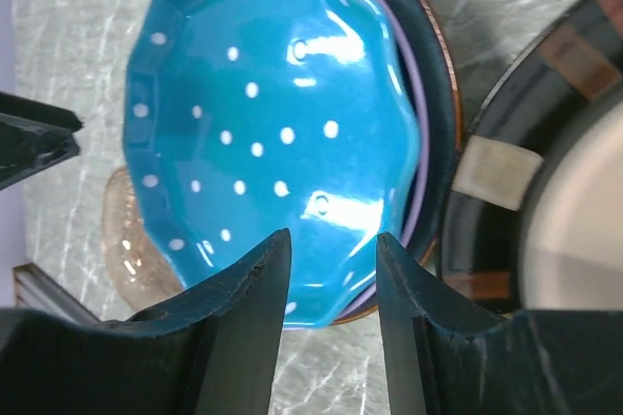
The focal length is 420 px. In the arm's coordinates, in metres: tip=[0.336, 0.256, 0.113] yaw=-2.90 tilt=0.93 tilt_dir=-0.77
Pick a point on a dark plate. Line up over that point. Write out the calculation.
Dark plate: at (614, 34)
Spot straight below the gripper: (384, 224)
Error right in the image ≈ 0.079 m
Error up in the image ≈ 0.069 m
Image right, in the arm's axes = (cos(yaw), sin(yaw)) = (cos(-2.90), sin(-2.90)) = (-0.971, -0.239)
Image up, in the arm's axes = (-sin(yaw), cos(yaw)) = (0.239, -0.971)
Move = error right · image right + error up · image up = 0.079 · (-0.971, -0.239) + 0.069 · (0.239, -0.971) = (-0.060, -0.086) m
New position = tip + move = (0.336, 0.256) + (-0.060, -0.086) = (0.276, 0.170) m
Distance to move = √((-0.060)² + (-0.086)²) = 0.105 m
Lined up to begin with (within 0.02 m)? 0.105 ≥ 0.02, so no
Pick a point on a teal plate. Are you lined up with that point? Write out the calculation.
Teal plate: at (270, 118)
Spot straight below the gripper: (384, 224)
Error right in the image ≈ -0.069 m
Error up in the image ≈ 0.047 m
Image right, in the arm's axes = (cos(yaw), sin(yaw)) = (cos(-2.90), sin(-2.90)) = (-0.971, -0.239)
Image up, in the arm's axes = (-sin(yaw), cos(yaw)) = (0.239, -0.971)
Move = error right · image right + error up · image up = -0.069 · (-0.971, -0.239) + 0.047 · (0.239, -0.971) = (0.078, -0.029) m
New position = tip + move = (0.336, 0.256) + (0.078, -0.029) = (0.414, 0.227) m
Distance to move = √(0.078² + (-0.029)²) = 0.083 m
Lined up (within 0.02 m)? 0.083 ≥ 0.02, so no
